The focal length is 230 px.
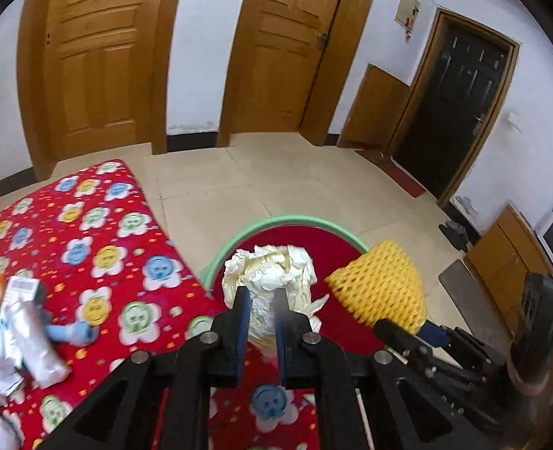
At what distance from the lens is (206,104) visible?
4.103 ft

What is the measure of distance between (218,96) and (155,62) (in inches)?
18.51

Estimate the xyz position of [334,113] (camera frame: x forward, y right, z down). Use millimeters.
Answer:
(1770, 503, -955)

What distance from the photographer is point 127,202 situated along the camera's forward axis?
0.235m

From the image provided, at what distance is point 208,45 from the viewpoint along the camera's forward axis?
3.171 ft

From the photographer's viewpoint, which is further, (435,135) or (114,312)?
(435,135)

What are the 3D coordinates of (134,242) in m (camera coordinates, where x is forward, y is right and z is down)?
(0.198, -0.142, 0.017)

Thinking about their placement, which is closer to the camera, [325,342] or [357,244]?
[325,342]

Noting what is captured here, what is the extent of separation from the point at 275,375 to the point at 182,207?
40.18 inches

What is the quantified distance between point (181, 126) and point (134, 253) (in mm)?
1350

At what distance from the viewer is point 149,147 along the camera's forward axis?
1.349 metres

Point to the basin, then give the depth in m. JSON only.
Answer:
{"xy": [287, 221], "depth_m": 0.317}

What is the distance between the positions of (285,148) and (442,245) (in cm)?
144.6

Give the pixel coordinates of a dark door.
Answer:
[455,111]

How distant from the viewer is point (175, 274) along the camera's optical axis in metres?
0.189

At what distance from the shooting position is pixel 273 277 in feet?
0.423

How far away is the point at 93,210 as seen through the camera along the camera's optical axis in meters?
0.213

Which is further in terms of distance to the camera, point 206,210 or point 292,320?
point 206,210

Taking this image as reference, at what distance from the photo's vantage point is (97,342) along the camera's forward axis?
0.399 feet
